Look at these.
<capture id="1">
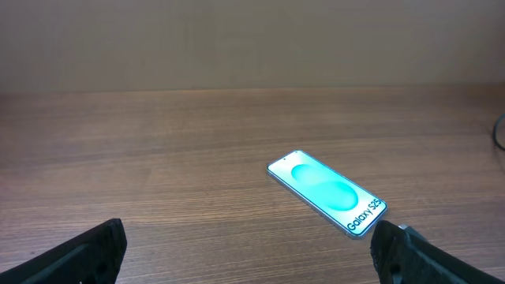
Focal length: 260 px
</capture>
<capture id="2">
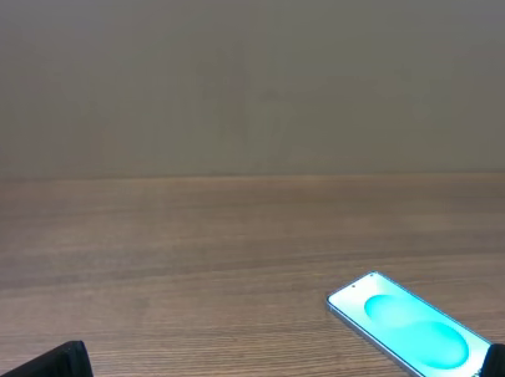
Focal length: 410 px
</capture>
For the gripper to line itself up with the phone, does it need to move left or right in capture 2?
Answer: right
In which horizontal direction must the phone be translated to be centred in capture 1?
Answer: left
